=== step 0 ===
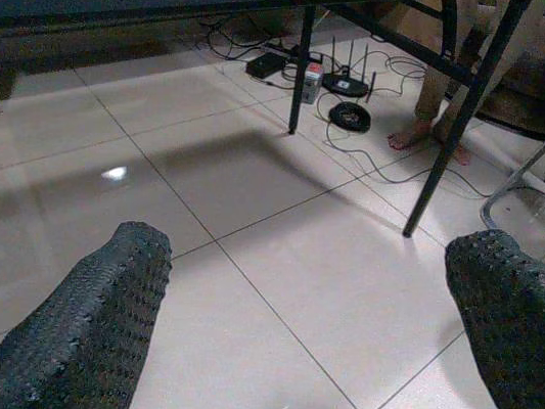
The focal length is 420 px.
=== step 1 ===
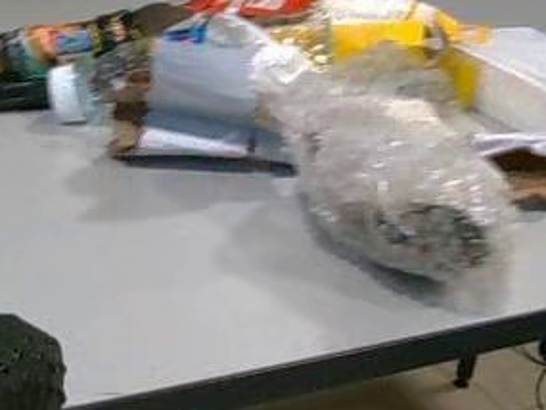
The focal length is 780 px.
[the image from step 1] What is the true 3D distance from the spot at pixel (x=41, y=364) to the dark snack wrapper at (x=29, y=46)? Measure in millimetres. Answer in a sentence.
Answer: It's about 378 mm.
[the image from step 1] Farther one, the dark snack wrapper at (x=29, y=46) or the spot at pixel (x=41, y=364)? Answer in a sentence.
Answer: That's the dark snack wrapper at (x=29, y=46).
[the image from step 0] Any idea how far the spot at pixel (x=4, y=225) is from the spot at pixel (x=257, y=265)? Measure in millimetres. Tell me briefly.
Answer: Around 631 mm, point to point.
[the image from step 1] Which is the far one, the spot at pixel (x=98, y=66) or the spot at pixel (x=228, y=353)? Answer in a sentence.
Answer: The more distant is the spot at pixel (x=98, y=66).
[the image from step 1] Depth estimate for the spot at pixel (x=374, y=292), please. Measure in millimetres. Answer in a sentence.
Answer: That's 305 mm.
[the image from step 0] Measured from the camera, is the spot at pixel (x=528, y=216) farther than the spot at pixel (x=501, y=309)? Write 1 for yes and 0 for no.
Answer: 1
